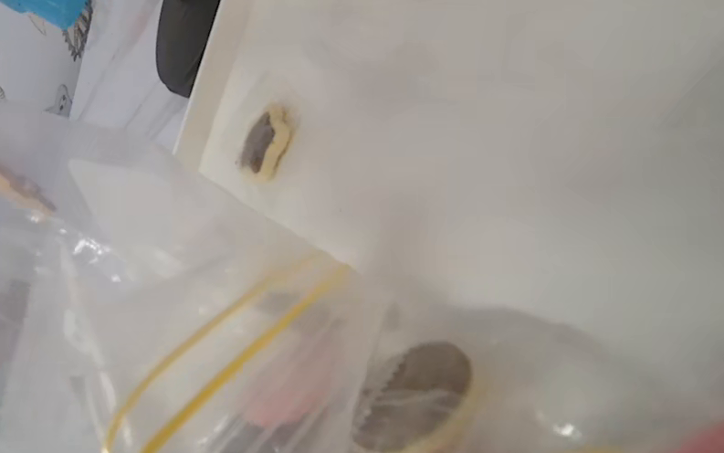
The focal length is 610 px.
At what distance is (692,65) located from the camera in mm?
132

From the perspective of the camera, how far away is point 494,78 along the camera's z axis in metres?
0.166

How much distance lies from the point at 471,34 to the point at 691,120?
0.199ft

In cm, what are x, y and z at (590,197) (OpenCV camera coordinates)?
(4.1, -0.5, 14.0)

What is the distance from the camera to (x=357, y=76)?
0.684 ft

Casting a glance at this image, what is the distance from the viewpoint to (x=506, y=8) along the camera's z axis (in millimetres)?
167

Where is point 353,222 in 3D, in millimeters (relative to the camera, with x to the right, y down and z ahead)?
(-5, -1, 195)

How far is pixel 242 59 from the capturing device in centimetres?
27.9

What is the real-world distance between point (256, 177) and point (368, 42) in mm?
70

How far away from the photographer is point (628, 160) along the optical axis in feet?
0.446

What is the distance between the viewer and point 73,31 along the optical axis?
0.677 metres

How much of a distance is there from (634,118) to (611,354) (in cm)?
4.2

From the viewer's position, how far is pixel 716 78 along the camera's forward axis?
128 millimetres

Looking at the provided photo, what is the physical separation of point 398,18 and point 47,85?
2.009 feet

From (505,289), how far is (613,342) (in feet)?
0.082

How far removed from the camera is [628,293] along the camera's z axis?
130 mm

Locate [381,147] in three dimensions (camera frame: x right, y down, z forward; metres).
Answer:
(0.003, -0.022, 0.193)

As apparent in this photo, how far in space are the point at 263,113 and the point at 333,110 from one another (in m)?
0.050
